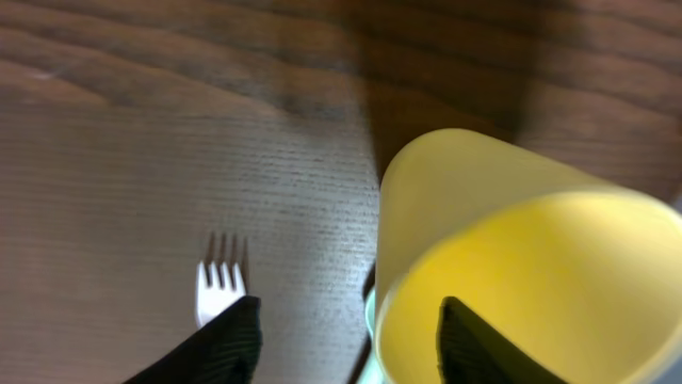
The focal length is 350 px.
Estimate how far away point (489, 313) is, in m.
0.123
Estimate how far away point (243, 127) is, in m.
0.146
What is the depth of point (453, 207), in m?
0.079
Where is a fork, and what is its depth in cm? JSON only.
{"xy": [218, 291], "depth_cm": 17.9}
